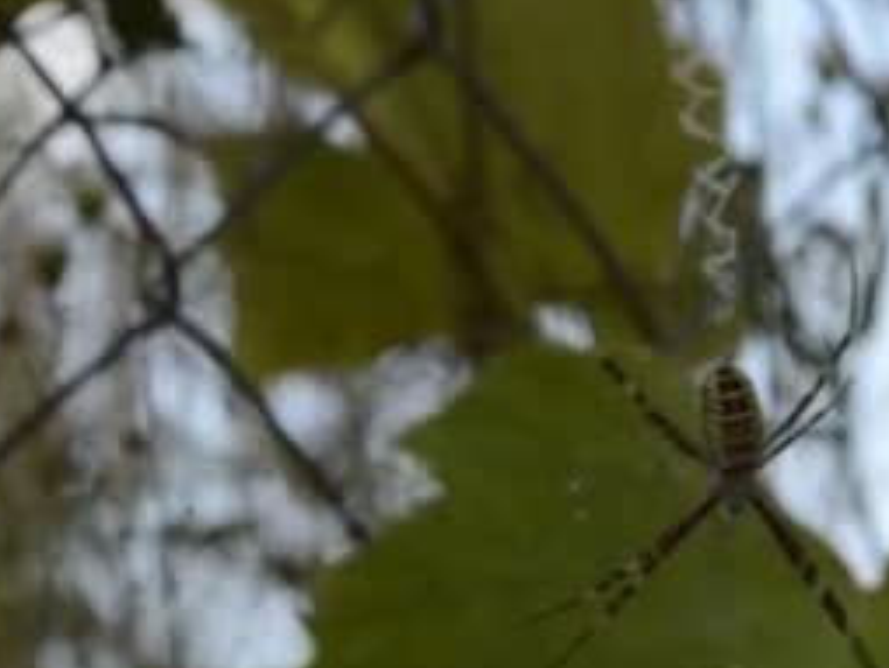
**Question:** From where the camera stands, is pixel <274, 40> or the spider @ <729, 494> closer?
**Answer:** Pretty sure it's the spider @ <729, 494>.

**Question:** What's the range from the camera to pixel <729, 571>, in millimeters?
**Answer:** Roughly 411 millimeters from the viewpoint.

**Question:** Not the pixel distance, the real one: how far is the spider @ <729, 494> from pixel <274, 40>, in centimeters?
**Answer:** Estimated: 17.7 centimeters.

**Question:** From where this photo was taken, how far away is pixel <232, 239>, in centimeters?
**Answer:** 53.7 centimeters, roughly.

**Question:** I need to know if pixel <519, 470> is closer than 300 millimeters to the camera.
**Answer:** no

